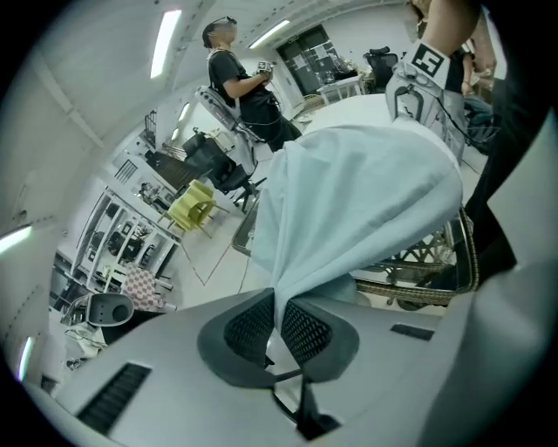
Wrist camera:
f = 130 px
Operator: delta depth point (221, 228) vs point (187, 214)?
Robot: 0.44 m
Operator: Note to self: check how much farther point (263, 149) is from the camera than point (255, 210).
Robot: 2.64 m
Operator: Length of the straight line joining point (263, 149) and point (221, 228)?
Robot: 2.38 m
